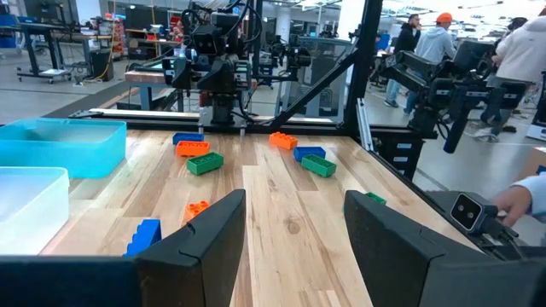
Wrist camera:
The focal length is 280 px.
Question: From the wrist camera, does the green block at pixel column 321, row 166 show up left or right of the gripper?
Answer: Right

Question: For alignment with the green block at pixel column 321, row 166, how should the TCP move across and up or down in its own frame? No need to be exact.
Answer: Right: 8 centimetres, then down: 15 centimetres

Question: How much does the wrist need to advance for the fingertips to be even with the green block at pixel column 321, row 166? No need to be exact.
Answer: 41 centimetres

